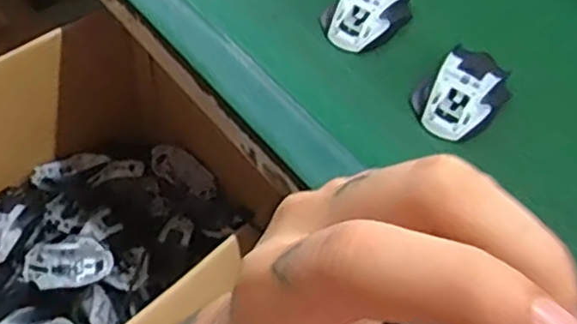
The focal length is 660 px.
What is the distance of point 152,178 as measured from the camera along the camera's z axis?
0.995m

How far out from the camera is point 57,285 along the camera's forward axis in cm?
92.0

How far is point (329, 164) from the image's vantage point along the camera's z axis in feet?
1.900

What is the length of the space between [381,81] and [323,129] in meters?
0.101

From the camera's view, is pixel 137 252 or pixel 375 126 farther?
pixel 137 252

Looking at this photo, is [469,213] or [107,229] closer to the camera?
[469,213]

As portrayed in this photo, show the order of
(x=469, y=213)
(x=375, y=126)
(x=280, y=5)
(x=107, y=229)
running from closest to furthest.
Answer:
(x=469, y=213)
(x=375, y=126)
(x=280, y=5)
(x=107, y=229)

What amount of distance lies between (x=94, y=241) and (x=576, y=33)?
0.714 metres

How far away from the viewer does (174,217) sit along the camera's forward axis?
3.239ft

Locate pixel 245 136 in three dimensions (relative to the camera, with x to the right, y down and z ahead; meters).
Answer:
(-0.040, -0.025, 0.618)

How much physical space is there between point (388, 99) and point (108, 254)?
0.504 meters

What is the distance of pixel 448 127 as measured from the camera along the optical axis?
624mm

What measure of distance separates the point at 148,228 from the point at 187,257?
0.084 metres

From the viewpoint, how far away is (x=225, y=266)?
680 mm

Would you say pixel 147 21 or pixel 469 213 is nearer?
pixel 469 213

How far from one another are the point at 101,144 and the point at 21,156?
116mm

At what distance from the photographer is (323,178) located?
57.5 centimetres

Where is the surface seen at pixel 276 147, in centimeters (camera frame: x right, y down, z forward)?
(-1.2, -1.4, 58.4)

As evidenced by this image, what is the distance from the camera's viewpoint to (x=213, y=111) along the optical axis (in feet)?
2.154

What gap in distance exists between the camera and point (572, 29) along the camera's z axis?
0.866 m

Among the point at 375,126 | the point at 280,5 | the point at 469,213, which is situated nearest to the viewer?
the point at 469,213

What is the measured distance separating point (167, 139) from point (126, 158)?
0.239 ft

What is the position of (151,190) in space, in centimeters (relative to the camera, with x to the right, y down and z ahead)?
(-21.1, 4.2, 101.9)
